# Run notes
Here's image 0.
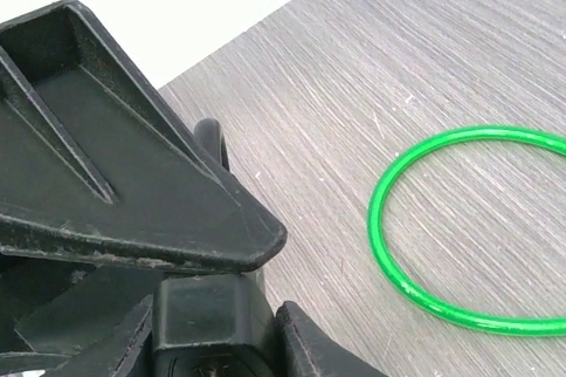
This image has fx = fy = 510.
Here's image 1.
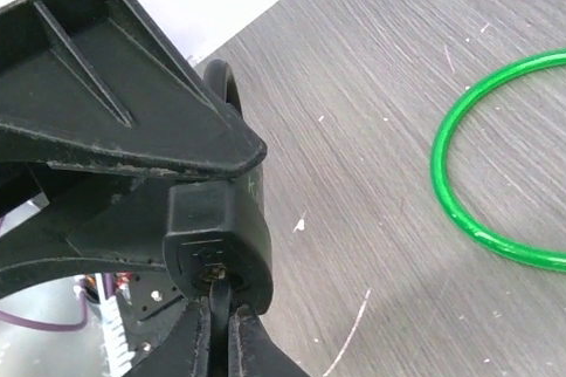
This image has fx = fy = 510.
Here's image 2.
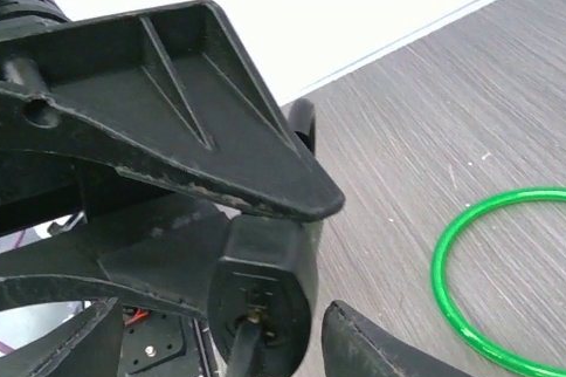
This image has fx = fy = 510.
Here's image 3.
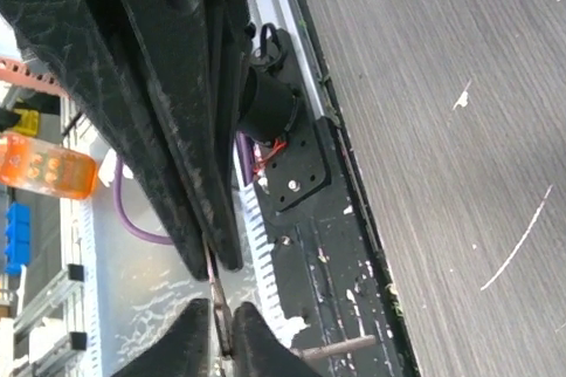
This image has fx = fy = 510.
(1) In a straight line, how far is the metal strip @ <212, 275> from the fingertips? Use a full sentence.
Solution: The Euclidean distance from the gripper fingertips to the metal strip @ <212, 275> is 1.0 cm.
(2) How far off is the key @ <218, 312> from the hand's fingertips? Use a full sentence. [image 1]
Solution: From the end effector fingertips to the key @ <218, 312> it is 2.1 cm.
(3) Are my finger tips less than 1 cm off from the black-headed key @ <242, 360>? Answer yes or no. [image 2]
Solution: no
